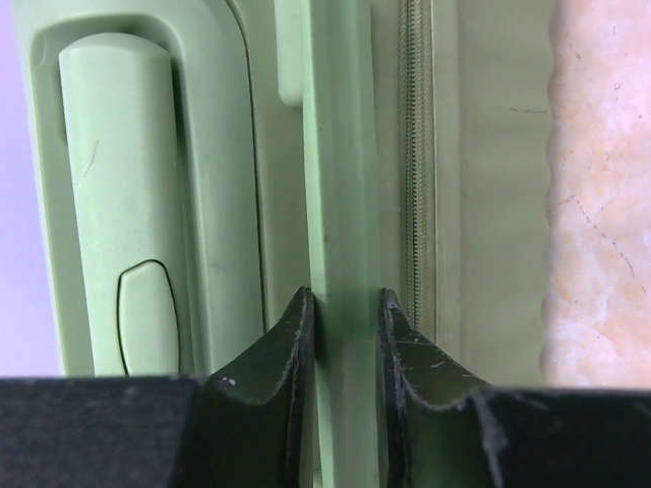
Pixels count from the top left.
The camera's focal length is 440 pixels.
In this image, the depth of the spot at pixel (256, 201) is roughly 15.9 centimeters.
In this image, the depth of the spot at pixel (440, 334) is roughly 19.6 centimeters.
In this image, the depth of the spot at pixel (25, 341) is roughly 54.2 centimeters.
In this image, the depth of the spot at pixel (382, 115) is roughly 17.9 centimeters.
